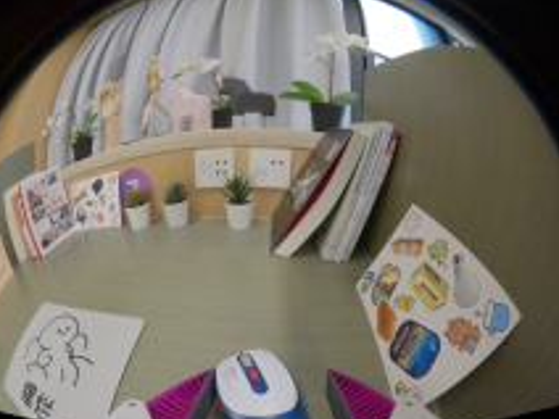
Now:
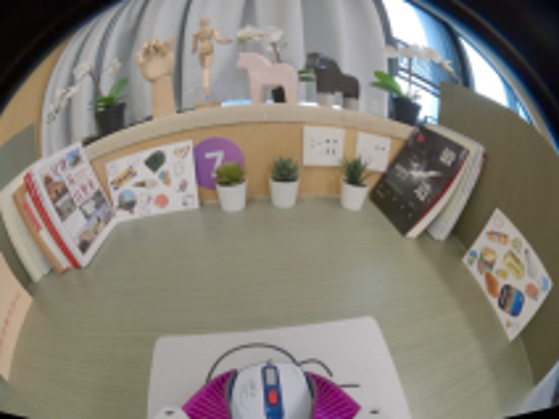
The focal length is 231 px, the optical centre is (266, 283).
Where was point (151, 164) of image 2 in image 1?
[95, 188]
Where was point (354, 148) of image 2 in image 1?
[247, 166]
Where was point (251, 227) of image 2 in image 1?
[135, 242]
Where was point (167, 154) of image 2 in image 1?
[104, 181]
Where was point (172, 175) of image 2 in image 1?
[106, 197]
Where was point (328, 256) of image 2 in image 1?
[163, 267]
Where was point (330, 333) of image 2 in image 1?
[108, 322]
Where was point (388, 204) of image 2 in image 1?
[277, 222]
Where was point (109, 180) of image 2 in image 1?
[72, 197]
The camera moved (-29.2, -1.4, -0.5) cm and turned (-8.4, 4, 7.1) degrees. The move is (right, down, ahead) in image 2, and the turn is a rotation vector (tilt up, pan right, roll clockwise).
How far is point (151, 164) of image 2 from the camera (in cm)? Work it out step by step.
Match in image 1: (95, 188)
Lens distortion: too large to triangulate
Depth ~ 38.7 cm
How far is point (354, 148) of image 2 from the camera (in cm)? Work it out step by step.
Match in image 1: (247, 166)
Lens distortion: too large to triangulate
Depth ~ 40.5 cm
